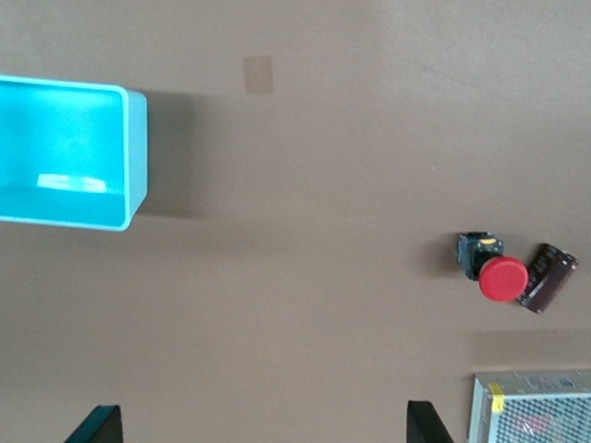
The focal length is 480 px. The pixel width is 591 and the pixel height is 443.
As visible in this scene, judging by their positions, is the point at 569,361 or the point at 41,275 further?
the point at 569,361

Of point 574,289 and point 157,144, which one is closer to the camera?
point 157,144

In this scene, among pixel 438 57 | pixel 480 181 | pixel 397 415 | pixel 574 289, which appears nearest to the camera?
pixel 438 57

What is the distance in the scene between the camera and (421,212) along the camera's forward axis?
0.442m

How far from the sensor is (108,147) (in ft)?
1.391

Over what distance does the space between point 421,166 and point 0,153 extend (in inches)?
14.50

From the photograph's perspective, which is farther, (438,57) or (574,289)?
(574,289)

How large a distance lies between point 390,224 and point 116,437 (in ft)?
1.106

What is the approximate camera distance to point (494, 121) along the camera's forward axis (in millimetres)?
418

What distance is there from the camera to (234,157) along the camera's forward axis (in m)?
0.427

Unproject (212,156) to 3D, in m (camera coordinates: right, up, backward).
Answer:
(-0.073, 0.057, -0.426)

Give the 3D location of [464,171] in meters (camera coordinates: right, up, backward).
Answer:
(0.151, 0.045, -0.430)

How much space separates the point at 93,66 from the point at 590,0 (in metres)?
0.411

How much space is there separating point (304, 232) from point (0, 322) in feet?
1.033

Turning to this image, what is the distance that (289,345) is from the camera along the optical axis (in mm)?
481

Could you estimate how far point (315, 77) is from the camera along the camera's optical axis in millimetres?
408

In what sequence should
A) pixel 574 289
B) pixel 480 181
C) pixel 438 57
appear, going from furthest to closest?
pixel 574 289, pixel 480 181, pixel 438 57

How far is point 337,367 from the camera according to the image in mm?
489

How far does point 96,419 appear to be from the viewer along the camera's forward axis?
0.449 ft

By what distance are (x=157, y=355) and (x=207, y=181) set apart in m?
0.189

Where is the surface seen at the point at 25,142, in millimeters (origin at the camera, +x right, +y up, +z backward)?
(-236, 69, -422)

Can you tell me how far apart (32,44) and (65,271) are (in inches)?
8.00

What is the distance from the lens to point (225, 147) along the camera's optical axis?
0.424 meters
